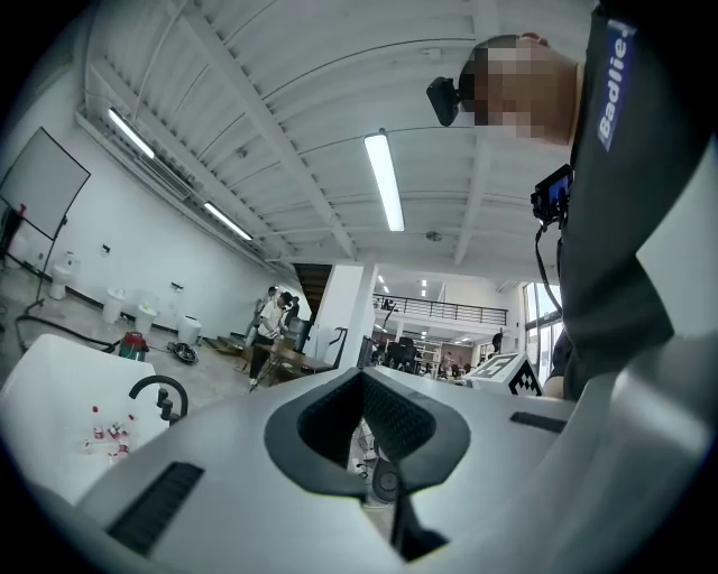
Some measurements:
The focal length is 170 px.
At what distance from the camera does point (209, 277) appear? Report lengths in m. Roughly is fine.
about 3.59m

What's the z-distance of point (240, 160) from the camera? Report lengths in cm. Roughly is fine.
about 182cm

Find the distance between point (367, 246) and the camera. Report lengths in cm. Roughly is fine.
about 337cm

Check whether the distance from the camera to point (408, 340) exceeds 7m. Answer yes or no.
no

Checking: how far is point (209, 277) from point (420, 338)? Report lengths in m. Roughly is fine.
about 6.28m

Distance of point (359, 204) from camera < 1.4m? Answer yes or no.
no

